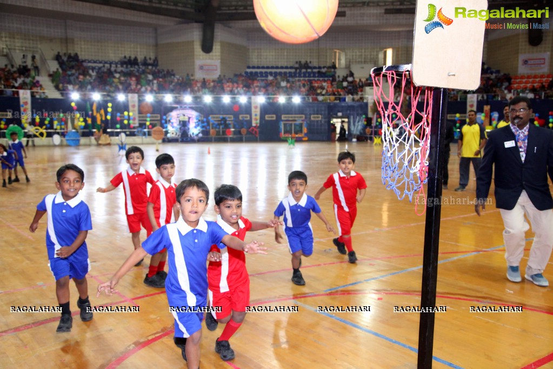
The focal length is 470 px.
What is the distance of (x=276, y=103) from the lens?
110ft

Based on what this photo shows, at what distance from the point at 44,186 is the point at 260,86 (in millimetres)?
23910

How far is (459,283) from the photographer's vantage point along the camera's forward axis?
4.80 meters

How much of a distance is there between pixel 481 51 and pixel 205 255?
2.06 metres

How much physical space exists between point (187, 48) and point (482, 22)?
33078 millimetres

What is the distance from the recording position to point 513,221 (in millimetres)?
4715

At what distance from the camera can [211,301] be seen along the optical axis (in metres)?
3.41

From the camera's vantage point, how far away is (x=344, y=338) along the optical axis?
141 inches

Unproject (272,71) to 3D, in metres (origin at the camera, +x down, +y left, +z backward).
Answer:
(-8.74, 0.29, -36.09)

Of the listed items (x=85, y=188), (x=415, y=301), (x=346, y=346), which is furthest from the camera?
(x=85, y=188)

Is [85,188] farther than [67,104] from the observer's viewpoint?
No

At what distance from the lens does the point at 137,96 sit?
1179 inches

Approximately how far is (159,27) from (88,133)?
1040 centimetres

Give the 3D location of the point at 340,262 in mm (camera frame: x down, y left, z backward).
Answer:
(926, -762, -5586)

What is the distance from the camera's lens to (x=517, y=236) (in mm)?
4738

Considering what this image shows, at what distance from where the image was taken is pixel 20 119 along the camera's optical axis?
2619 cm

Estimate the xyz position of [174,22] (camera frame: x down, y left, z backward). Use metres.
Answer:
(-11.56, 7.30, -33.41)

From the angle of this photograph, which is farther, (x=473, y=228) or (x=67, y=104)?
(x=67, y=104)

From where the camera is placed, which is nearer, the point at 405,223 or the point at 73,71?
the point at 405,223

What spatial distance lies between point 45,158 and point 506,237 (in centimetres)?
1837

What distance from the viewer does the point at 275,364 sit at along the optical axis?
3215 mm

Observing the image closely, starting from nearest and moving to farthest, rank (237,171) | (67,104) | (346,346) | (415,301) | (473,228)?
(346,346), (415,301), (473,228), (237,171), (67,104)

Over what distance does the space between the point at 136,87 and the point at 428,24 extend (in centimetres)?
3118
